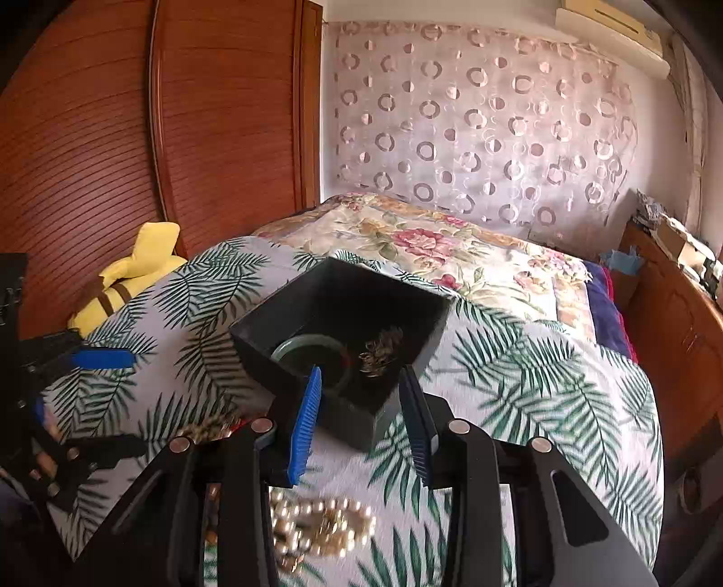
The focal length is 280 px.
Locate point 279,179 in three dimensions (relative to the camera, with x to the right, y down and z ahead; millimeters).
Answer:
(-370, -579, 1153)

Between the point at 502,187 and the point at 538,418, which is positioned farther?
the point at 502,187

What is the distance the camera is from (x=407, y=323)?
24.2cm

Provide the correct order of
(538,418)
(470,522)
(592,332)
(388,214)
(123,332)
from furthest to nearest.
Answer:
(388,214) → (592,332) → (123,332) → (538,418) → (470,522)

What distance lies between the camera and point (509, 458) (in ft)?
0.214

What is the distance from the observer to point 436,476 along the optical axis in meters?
0.064

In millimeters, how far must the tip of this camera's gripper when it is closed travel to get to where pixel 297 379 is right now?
49

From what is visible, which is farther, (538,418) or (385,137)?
(385,137)

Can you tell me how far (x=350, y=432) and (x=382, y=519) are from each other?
0.208 ft

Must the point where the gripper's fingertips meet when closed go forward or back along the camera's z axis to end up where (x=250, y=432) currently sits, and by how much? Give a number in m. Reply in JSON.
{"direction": "back", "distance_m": 0.055}

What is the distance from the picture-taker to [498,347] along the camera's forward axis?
0.253 metres

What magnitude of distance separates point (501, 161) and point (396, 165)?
2.540 ft

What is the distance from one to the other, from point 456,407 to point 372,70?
2.228 meters

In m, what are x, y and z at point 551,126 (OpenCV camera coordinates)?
(1.244, -1.158, 1.196)

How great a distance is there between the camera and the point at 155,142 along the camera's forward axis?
0.562 metres

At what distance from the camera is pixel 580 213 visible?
1398mm

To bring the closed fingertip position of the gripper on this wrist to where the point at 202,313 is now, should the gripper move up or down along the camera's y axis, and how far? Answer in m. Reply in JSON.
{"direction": "up", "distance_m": 0.027}

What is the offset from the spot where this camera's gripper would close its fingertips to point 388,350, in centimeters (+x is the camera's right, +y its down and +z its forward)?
(2.4, 0.3, 10.8)

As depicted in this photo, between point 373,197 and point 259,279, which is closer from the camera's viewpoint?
point 259,279

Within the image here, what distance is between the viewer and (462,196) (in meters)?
1.805

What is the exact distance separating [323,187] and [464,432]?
2.457m

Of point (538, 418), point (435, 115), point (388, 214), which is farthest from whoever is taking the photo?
point (435, 115)

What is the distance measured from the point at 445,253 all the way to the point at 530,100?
54.09 inches

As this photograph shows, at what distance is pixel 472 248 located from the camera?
1075 millimetres

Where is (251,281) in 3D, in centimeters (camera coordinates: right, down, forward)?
(-14.0, -3.0, 33.8)

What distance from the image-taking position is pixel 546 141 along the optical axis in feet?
4.189

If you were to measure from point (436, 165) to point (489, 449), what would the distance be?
80.86 inches
